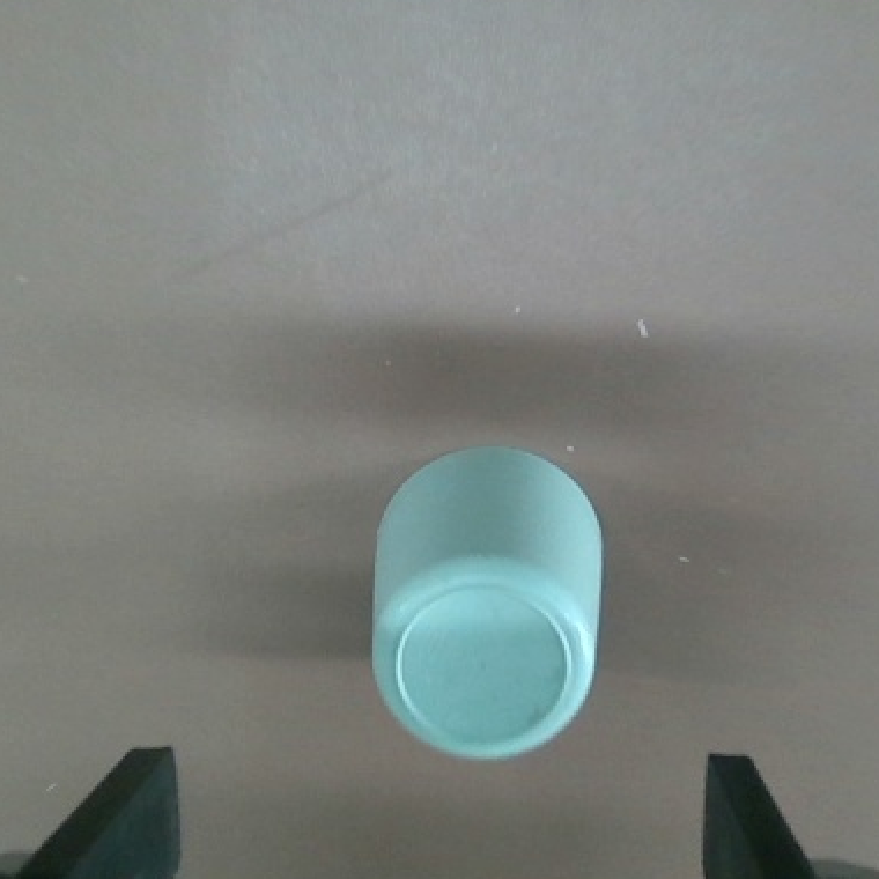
In gripper coordinates, the offset from the fingertips to the cup at (489, 604) is 1 cm to the right, 2 cm up and 6 cm forward.
